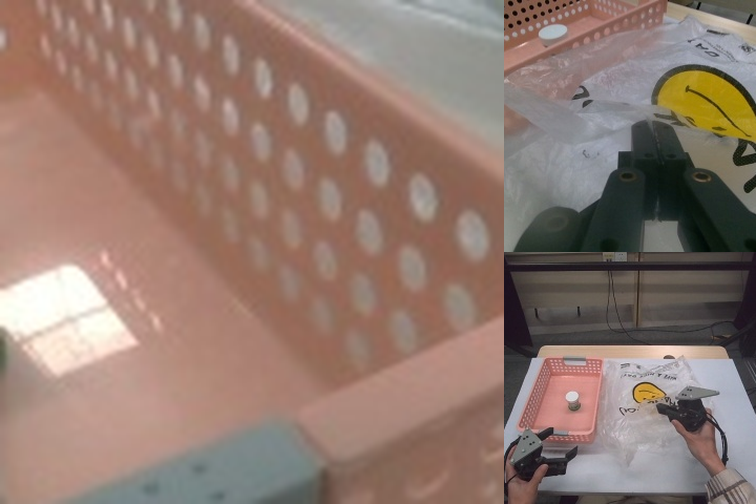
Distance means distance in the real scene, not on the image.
[INFO] line length the spot at pixel column 35, row 161 to the spot at pixel column 11, row 179: 12 mm
[INFO] depth order the spot at pixel column 482, row 315 vs the spot at pixel column 81, row 249 - farther: The spot at pixel column 81, row 249
[INFO] 3D dist the spot at pixel column 86, row 39 to the spot at pixel column 21, row 287: 88 mm
[INFO] distance camera to the spot at pixel column 35, row 161: 343 mm
[INFO] sensor-to-spot at pixel column 21, row 287 distance: 288 mm
[INFO] camera depth of the spot at pixel column 11, row 179: 334 mm
[INFO] straight-line distance the spot at pixel column 81, row 249 to the spot at pixel column 482, row 315: 150 mm
